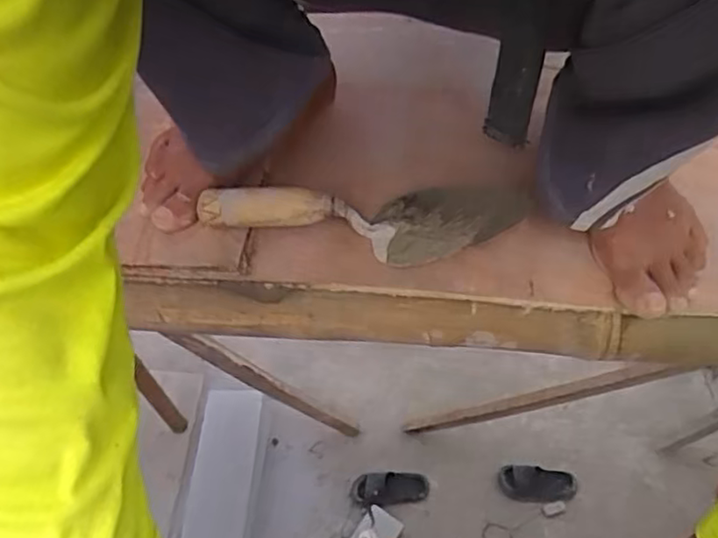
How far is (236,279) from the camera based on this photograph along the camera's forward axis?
0.53m

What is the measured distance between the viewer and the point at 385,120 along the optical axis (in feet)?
2.11

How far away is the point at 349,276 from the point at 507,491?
2.02 m

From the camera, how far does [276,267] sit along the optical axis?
0.54 m

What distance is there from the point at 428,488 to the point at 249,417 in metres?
0.69

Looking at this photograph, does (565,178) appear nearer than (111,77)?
No

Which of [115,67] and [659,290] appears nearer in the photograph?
[115,67]

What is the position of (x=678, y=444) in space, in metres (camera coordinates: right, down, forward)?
(1.133, 0.624, 2.288)

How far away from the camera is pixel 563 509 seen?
2.26 meters

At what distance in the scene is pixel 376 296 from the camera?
536 mm

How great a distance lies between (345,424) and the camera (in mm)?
2453

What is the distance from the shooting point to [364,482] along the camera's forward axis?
2.29 m

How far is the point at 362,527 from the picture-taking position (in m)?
2.13

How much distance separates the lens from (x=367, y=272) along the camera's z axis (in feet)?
1.74

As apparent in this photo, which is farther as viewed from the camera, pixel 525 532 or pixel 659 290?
pixel 525 532

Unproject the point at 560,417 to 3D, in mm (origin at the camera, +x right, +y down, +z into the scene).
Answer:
(759, 559, 2432)

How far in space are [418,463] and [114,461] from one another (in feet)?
7.30

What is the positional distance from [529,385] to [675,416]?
21.01 inches

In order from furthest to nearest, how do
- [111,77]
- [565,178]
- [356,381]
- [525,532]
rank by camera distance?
[356,381]
[525,532]
[565,178]
[111,77]

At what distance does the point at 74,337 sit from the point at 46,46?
119 mm

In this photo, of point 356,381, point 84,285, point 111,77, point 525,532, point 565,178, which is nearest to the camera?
point 111,77

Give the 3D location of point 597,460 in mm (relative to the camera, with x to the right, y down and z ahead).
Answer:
(859, 690, 2326)

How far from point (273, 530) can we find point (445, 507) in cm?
60.8
